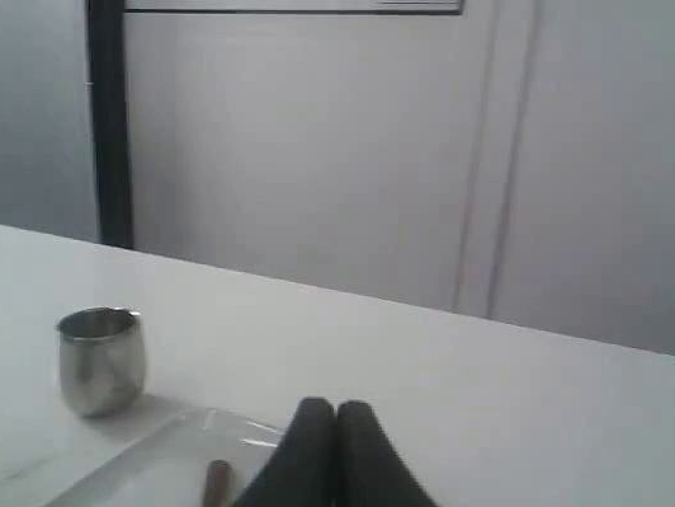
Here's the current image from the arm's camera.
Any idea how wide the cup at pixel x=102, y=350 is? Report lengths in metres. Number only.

0.068

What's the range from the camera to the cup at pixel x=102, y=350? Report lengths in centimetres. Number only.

50.9

